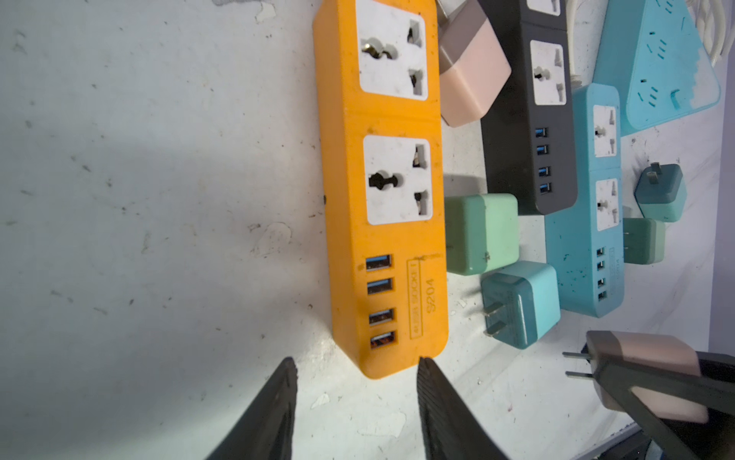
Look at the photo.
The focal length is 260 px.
**Question:** whats closer to the camera pixel (497, 438) or pixel (525, 78)
**Answer:** pixel (525, 78)

**Question:** whats closer to the camera pixel (159, 123) or pixel (590, 304)
**Answer:** pixel (159, 123)

**Question:** whats closer to the camera pixel (340, 207) or pixel (528, 375)
**Answer:** pixel (340, 207)

**Question:** Say how far pixel (590, 277) is from pixel (525, 78). [mm] Just the number.
**Answer:** 141

**Question:** Roughly how far is pixel (590, 304) from pixel (497, 438) in the actual scene? [mm] Just the number.
**Answer:** 115

**Question:** What's the range from the camera to pixel (590, 277)? [mm] Just the number.
**Answer:** 188

**Question:** how far apart pixel (340, 207) and pixel (159, 123)
[mm] Just the number.
**Answer:** 75

